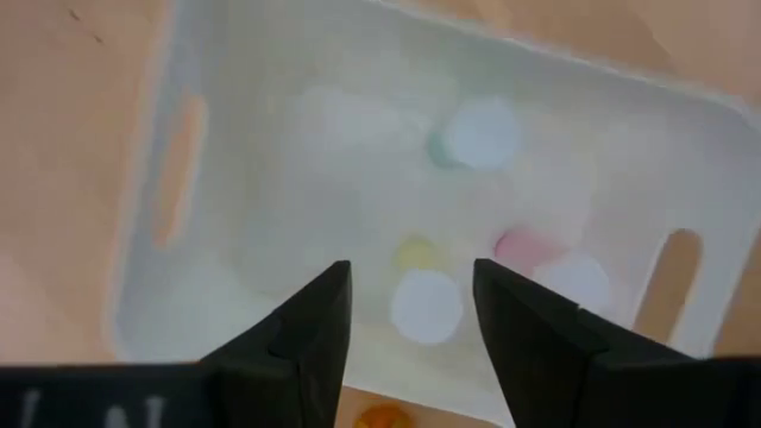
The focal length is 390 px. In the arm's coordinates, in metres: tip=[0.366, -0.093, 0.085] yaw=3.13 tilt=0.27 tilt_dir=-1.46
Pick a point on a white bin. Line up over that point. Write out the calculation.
White bin: at (334, 81)
Where the gripper would land: (405, 234)
Gap right in the image: about -0.035 m
Gap up in the image: about 0.077 m
Image right, in the arm's axes = (cos(yaw), sin(yaw)) = (cos(3.13), sin(3.13)) = (-1.000, 0.012)
Image up, in the arm's axes = (-sin(yaw), cos(yaw)) = (-0.012, -1.000)
Move = gap right * image right + gap up * image up = -0.035 * (-1.000, 0.012) + 0.077 * (-0.012, -1.000) = (0.034, -0.077) m
Target = tip + move = (0.366, -0.093) + (0.034, -0.077) = (0.400, -0.170) m
Length of the move = sqrt(0.034^2 + (-0.077)^2) = 0.084 m
Lined up before the move (within 0.02 m)? 0.084 >= 0.02, so no
